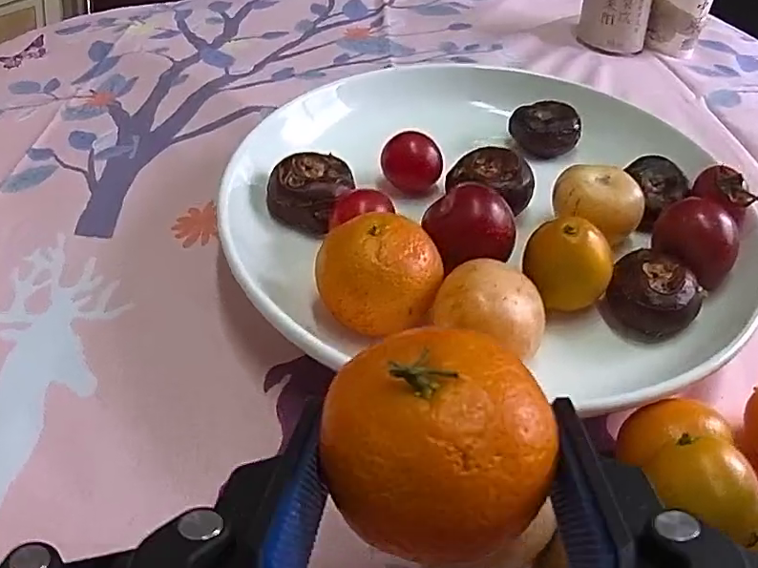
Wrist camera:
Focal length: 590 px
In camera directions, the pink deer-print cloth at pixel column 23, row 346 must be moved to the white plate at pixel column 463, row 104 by 20 centimetres to the right, 14 centimetres up and 15 centimetres forward.
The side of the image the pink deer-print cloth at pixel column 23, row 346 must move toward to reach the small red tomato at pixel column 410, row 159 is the right.
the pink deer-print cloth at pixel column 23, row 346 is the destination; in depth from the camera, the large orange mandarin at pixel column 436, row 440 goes farther
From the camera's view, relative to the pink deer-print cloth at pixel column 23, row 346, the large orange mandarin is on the right.
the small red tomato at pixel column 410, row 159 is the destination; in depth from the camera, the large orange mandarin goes farther
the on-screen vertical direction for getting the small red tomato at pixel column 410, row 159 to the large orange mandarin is down
